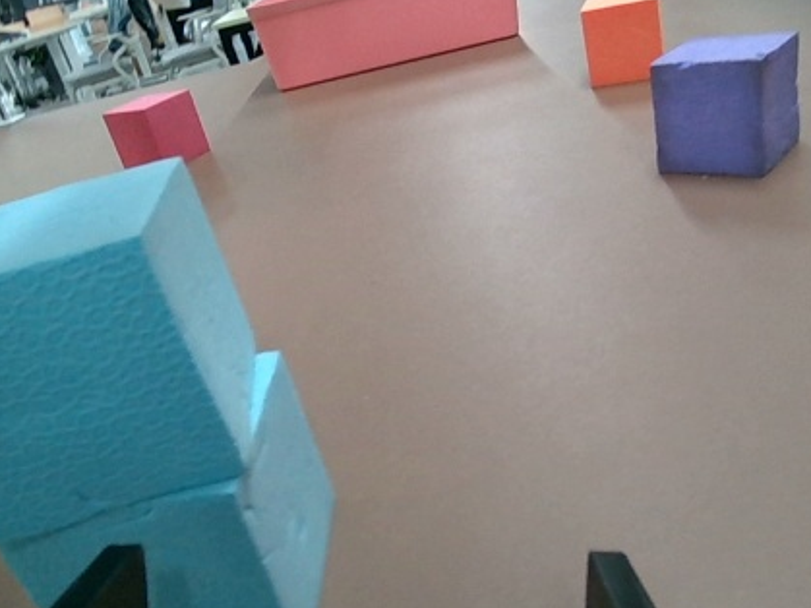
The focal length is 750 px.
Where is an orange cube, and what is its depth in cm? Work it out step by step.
Position in the image: (622, 28)
Edges: (584, 42), (661, 31)
Span in pixels = √((661 − 584)² + (42 − 31)²) = 78 px
Physical span ≈ 6.0 cm
Distance from the camera = focal length × physical span / span in pixels = 750 × 6.0 / 78 = 57.7 cm
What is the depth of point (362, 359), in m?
0.322
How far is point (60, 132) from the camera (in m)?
1.011
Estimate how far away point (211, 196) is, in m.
0.592
